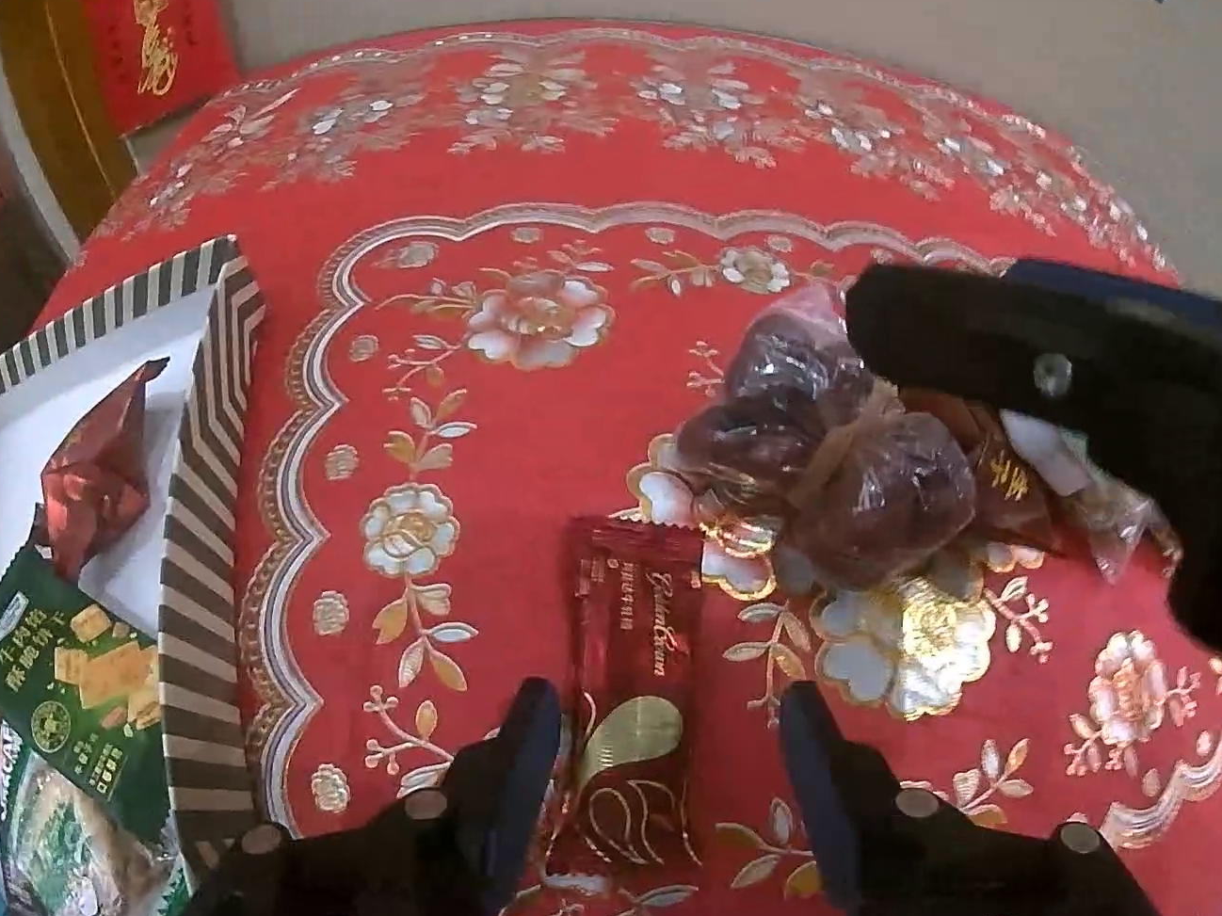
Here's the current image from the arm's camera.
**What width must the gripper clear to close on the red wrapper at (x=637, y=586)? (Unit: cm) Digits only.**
2.9

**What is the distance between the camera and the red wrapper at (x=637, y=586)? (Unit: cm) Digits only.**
14.3

